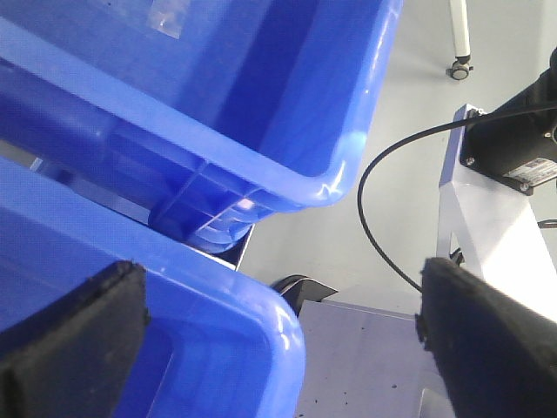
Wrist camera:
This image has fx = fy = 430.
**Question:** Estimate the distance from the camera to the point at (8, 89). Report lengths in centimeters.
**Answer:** From the look of it, the point at (8, 89) is 17.8cm from the camera.

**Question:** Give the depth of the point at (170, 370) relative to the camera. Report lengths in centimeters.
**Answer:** Measured from the camera, the point at (170, 370) is 29.5cm away.

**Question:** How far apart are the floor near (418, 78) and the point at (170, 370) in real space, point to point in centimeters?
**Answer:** In the real scene, the floor near (418, 78) and the point at (170, 370) are separated by 154.2cm, point to point.

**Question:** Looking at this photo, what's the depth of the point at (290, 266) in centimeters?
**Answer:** The camera depth at the point at (290, 266) is 115.3cm.

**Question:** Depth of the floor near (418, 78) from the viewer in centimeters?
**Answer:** The photo places the floor near (418, 78) at a depth of 161.0cm.

